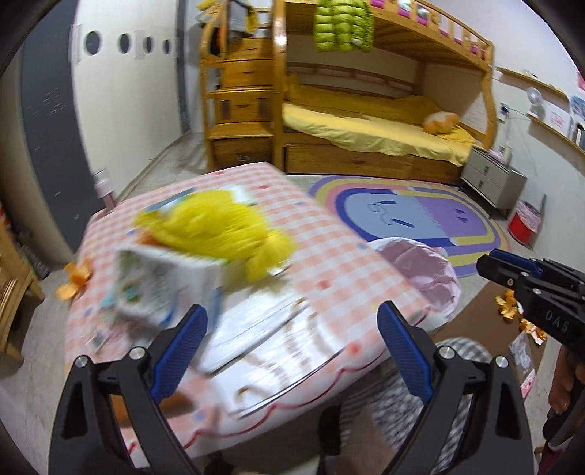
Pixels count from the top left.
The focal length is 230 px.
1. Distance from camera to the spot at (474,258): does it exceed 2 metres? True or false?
False.
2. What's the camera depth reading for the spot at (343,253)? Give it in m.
0.294
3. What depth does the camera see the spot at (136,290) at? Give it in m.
0.171
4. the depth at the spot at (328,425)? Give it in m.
0.393
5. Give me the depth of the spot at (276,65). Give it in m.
0.952
